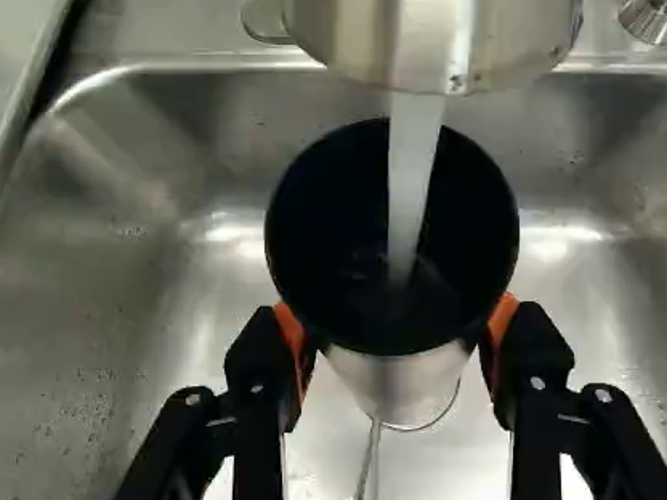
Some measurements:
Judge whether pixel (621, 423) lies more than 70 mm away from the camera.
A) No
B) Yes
B
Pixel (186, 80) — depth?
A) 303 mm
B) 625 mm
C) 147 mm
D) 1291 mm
A
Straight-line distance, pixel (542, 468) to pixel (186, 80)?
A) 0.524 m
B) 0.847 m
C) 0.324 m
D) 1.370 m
C
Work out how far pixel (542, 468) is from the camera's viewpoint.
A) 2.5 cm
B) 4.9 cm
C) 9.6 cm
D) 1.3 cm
C
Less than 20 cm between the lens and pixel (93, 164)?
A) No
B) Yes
A
